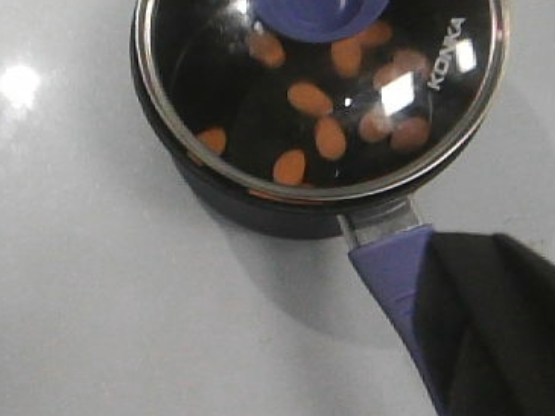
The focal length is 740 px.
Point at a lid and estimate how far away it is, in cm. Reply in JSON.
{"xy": [321, 17], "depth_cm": 30.5}
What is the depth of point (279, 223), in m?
0.380
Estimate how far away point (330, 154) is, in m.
0.346
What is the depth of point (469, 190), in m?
0.406
